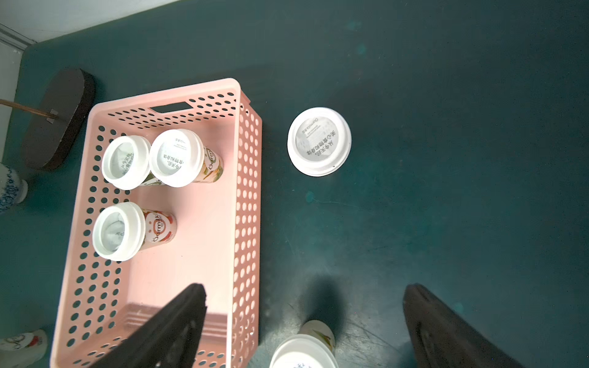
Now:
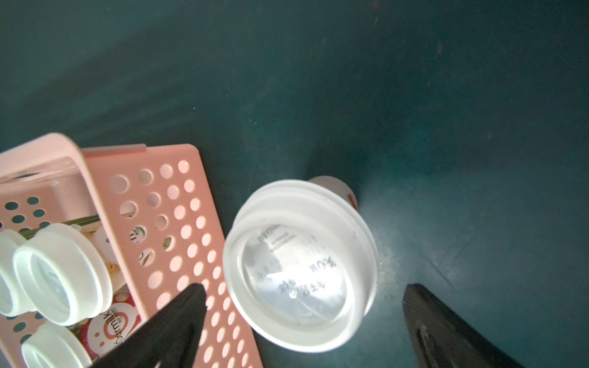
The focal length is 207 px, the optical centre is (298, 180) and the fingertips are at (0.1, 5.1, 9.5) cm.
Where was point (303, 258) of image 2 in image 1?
[321, 136]
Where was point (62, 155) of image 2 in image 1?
[229, 87]
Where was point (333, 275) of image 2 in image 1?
[332, 140]
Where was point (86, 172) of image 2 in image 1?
[239, 93]
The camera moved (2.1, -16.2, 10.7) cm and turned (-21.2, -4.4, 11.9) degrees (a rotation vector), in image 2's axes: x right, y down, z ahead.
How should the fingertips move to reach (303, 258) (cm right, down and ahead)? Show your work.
Same point in image 1: (321, 136)
Lens distortion: small
Without the rotation = (321, 136) rotated by (21.2, 4.4, -11.9) degrees = (322, 37)
Parallax in y = 37 - 258 = -221 px
Pixels from centre = 37 - 180 = -143 px
Depth = (focal length * move down - pixels from centre * move ahead) / parallax = (207 * (-16.2) - (-143) * 10.7) / (-221) = (-3353.4 - (-1530.1)) / (-221) = -1823.3 / (-221) = 8.3 cm
Right of the camera: about 0.2 cm
Down from the camera: about 2.9 cm
Offset = (right, down, depth) - fingertips = (0.2, 2.9, 8.3) - (0.1, 5.1, 9.5) = (0.1, -2.2, -1.2) cm
Is that point where the fingertips would close? no
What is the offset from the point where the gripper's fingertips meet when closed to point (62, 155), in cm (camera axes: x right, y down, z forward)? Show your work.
Same point in image 1: (229, 87)
Lens distortion: small, but non-square pixels can throw off triangulation
Estimated depth: about 10.0 cm
Right of the camera: about -11.5 cm
Down from the camera: about -1.1 cm
Offset = (right, down, depth) - fingertips = (-11.5, -1.1, 10.0) - (0.1, 5.1, 9.5) = (-11.6, -6.2, 0.5) cm
Is that point where the fingertips would close? no
